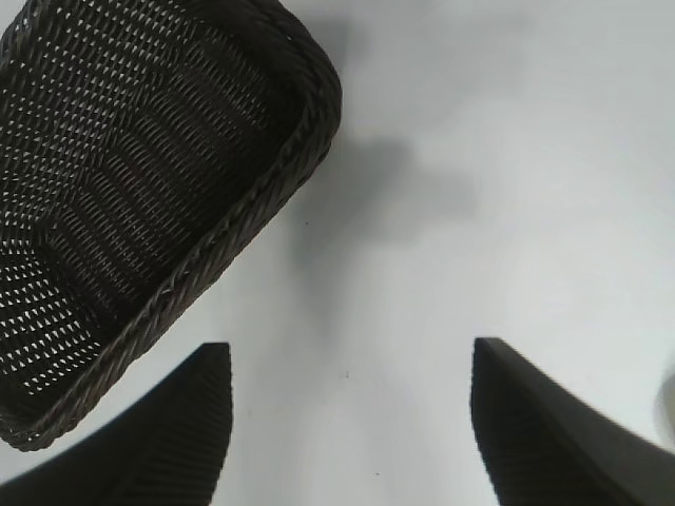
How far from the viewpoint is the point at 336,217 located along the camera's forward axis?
0.329m

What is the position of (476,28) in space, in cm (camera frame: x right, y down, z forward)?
(7.7, -12.1, 31.0)

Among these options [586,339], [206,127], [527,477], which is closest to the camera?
[527,477]

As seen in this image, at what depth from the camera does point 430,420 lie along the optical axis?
0.997 feet

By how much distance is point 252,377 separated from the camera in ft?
1.113

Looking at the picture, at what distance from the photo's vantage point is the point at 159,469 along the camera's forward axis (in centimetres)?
8.2

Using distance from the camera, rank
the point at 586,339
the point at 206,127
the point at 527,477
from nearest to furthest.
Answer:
1. the point at 527,477
2. the point at 586,339
3. the point at 206,127

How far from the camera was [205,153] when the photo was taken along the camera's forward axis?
344 mm

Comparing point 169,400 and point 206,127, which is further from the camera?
point 206,127

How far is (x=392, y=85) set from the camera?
32.4 cm

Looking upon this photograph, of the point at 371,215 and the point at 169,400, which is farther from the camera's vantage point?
the point at 371,215

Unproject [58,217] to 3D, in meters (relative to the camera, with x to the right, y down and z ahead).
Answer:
(-0.190, -0.016, 0.367)

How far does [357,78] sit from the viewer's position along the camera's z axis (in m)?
0.331

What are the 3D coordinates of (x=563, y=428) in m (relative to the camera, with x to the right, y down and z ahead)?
(0.033, 0.028, 0.080)

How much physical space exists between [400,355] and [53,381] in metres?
0.218

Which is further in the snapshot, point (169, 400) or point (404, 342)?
point (404, 342)

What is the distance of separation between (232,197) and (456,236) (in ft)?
0.452

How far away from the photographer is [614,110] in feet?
0.933

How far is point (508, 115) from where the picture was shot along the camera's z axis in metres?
0.301

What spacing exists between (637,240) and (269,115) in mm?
214

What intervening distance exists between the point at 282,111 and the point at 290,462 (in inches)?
8.33

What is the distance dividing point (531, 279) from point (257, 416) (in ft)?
0.600
